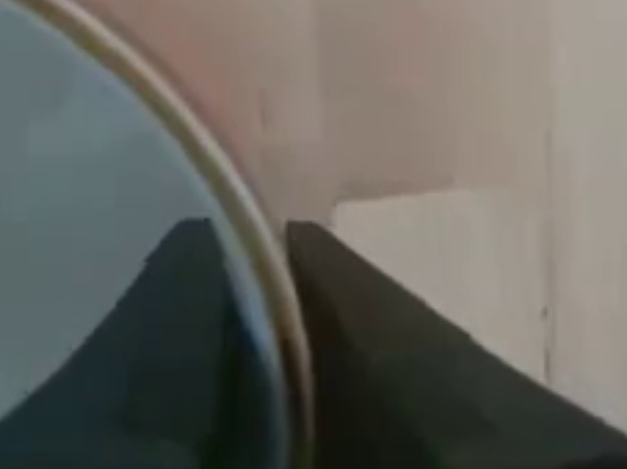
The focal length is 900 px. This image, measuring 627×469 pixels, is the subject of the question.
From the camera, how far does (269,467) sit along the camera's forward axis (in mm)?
89

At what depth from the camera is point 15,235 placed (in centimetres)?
9.9

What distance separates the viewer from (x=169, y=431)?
6.4 cm

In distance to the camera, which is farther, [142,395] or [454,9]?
[454,9]

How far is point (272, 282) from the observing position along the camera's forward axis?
92 millimetres

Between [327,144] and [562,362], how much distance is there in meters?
0.072

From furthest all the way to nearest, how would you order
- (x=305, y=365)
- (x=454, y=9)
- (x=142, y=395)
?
1. (x=454, y=9)
2. (x=305, y=365)
3. (x=142, y=395)

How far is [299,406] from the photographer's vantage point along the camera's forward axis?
0.089 metres

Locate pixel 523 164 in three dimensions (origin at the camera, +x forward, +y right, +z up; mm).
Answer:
(194, 42, 15)

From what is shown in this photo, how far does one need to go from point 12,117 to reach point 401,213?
0.114 m

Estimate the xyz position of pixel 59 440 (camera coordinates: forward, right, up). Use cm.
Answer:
(6.0, -1.7, -1.4)

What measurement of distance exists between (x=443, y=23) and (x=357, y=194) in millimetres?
39

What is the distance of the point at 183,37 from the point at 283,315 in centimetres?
10.0

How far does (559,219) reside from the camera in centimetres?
19.9

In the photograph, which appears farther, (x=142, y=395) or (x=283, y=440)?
(x=283, y=440)

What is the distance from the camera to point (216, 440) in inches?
2.85

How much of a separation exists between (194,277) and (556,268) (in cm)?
12.5

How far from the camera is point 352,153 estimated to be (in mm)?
189

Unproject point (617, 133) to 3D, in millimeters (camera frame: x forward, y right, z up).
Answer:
(195, 61, 21)

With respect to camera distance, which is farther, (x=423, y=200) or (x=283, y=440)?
(x=423, y=200)

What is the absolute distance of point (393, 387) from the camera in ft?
0.244

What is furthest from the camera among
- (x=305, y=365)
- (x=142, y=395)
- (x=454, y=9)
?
(x=454, y=9)
